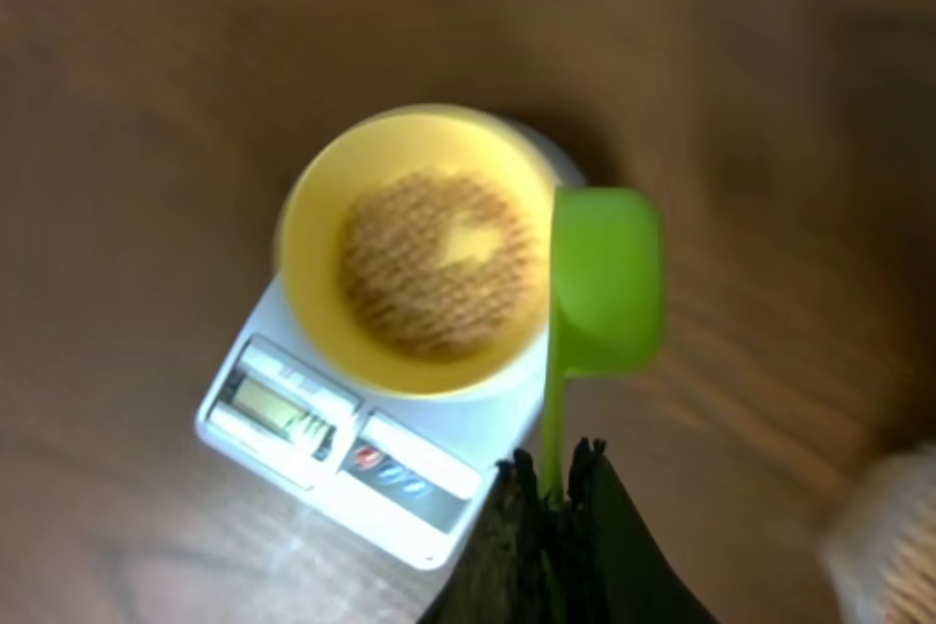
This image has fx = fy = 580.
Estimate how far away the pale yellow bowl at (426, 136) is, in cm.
24.1
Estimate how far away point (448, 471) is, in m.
0.296
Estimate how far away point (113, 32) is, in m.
0.325
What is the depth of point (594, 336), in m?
0.108
